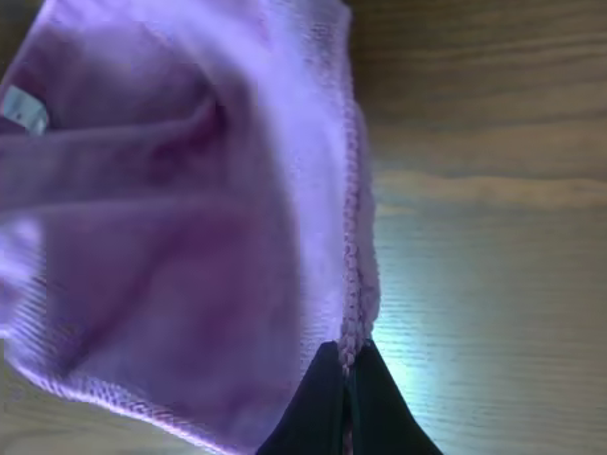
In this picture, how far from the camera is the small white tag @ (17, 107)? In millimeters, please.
272 mm
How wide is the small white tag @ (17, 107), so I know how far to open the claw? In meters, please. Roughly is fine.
0.02 m
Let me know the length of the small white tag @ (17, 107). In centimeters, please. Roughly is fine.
3 cm
